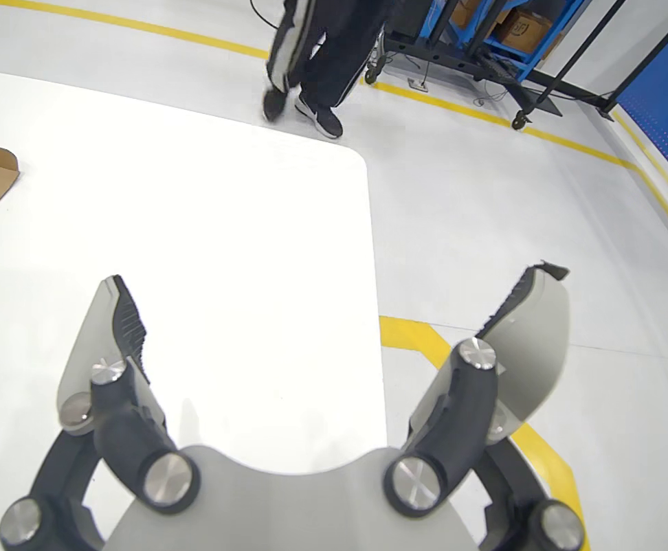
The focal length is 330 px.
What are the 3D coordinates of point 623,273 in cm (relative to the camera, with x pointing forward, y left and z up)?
(163.8, -137.7, 0.2)

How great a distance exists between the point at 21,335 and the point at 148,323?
91 mm

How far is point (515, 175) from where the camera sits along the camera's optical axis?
5.892ft

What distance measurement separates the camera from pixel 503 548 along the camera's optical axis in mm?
72

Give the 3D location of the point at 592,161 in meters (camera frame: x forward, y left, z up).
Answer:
(2.196, -1.679, 0.736)

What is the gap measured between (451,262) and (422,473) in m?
1.327

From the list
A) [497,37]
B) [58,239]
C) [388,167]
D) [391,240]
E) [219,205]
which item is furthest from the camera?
[497,37]

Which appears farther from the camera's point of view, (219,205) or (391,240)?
(391,240)

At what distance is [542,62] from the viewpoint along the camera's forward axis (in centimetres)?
258.2

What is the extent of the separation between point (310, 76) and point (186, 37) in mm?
899

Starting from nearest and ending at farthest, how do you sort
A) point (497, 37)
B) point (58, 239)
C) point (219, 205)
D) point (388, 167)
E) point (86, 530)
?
point (86, 530) < point (58, 239) < point (219, 205) < point (388, 167) < point (497, 37)

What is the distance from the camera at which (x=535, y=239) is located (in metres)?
1.559

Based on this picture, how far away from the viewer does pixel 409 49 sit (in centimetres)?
192.2

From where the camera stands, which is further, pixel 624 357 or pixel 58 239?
pixel 624 357

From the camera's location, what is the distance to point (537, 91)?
253.2 cm

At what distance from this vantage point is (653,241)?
6.194 feet

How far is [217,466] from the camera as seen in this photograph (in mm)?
61

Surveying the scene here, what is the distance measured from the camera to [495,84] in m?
2.400

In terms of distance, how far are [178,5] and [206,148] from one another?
220.1cm

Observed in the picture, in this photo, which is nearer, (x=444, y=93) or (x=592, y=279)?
(x=592, y=279)

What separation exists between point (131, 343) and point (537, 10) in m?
3.305

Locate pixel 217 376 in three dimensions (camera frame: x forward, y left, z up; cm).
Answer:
(26.2, 9.5, -8.2)

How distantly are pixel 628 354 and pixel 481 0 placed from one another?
2322mm
